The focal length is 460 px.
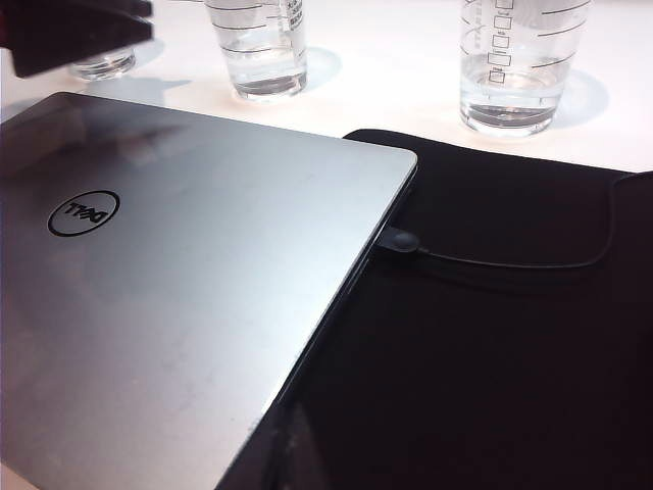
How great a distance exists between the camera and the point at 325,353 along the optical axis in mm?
198

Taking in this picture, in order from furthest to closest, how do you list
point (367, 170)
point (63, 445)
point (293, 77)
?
point (293, 77), point (367, 170), point (63, 445)

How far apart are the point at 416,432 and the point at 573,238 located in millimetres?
130

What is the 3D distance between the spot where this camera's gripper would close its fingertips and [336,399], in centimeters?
9.1

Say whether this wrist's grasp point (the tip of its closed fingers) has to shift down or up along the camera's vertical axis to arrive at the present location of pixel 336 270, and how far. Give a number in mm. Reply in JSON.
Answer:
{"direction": "up", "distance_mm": 25}

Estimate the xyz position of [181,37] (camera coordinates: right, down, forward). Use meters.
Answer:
(-0.168, -0.229, 0.518)

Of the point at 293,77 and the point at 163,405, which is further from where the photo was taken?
the point at 293,77

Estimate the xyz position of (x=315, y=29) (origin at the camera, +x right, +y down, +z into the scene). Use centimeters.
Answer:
(-1.8, -22.8, 49.5)

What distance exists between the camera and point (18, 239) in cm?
24.8

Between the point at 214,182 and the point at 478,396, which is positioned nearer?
the point at 478,396

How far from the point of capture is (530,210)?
24.9 centimetres

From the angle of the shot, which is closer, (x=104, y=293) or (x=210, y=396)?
(x=210, y=396)

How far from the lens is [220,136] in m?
0.302

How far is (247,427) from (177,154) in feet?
0.619

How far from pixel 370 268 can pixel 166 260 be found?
99mm

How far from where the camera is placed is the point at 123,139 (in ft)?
1.025

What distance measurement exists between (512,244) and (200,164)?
0.183 metres

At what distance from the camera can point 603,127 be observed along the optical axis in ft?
1.031

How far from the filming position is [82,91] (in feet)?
1.449

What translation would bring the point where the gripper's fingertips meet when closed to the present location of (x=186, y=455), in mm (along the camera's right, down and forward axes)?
(-40, 34, 60)

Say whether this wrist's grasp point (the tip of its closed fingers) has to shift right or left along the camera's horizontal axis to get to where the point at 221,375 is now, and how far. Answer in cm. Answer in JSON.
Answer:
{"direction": "left", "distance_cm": 3.3}

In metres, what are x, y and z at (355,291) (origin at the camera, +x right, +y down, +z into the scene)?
(0.011, 0.023, 0.219)

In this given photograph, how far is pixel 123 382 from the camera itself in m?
0.179

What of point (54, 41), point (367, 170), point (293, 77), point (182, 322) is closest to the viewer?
point (182, 322)

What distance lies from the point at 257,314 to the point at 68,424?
0.078 m

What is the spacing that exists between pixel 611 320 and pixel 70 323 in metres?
0.232

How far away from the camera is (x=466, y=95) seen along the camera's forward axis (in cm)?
31.5
